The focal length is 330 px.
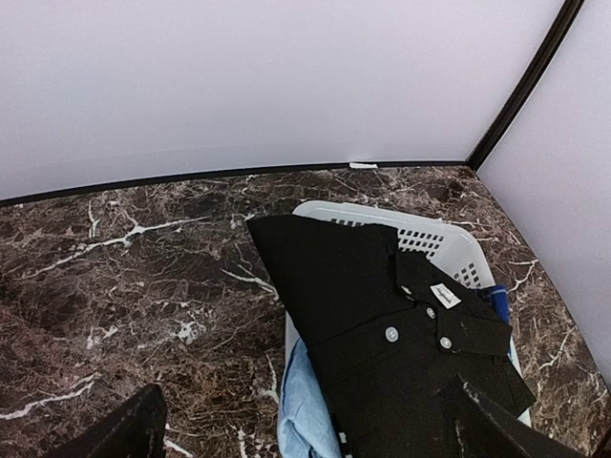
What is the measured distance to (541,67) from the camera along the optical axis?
21.28 inches

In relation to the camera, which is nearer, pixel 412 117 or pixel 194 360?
pixel 194 360

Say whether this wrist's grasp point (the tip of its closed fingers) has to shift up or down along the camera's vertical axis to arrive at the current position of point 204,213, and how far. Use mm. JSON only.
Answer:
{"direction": "up", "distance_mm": 79}

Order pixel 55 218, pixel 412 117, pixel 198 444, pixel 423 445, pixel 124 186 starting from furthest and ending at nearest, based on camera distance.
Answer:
pixel 412 117 > pixel 124 186 > pixel 55 218 > pixel 198 444 > pixel 423 445

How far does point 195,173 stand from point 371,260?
34.5 centimetres

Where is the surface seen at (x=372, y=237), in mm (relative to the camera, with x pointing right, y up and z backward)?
(83, -7, -353)

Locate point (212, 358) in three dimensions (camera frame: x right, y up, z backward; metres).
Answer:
(-0.094, -0.142, -0.337)

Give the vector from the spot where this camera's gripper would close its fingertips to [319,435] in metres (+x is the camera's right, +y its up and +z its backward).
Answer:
(0.012, -0.077, -0.088)

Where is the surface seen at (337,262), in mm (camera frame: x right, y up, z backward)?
(34, -28, -278)

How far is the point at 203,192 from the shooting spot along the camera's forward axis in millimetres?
484

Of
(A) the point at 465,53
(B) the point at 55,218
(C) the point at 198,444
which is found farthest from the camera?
(A) the point at 465,53

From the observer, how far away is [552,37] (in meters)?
0.487

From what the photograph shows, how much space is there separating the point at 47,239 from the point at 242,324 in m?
0.299

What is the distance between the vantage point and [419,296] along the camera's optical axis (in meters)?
0.300

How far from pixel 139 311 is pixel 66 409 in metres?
0.148

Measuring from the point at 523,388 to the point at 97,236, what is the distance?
544 mm

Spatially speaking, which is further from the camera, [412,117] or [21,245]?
[412,117]

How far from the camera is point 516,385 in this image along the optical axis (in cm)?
25.4

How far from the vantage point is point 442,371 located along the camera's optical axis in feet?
0.777

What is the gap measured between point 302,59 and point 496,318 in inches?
16.55

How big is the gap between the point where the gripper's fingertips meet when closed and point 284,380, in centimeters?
13.0

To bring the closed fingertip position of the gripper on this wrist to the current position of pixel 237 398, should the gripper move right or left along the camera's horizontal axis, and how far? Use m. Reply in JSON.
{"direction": "left", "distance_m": 0.066}

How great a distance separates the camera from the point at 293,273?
0.815ft

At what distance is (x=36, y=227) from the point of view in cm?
36.8

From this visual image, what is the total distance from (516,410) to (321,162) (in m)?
0.516

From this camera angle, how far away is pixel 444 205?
1.999 feet

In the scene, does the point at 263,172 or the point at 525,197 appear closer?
the point at 263,172
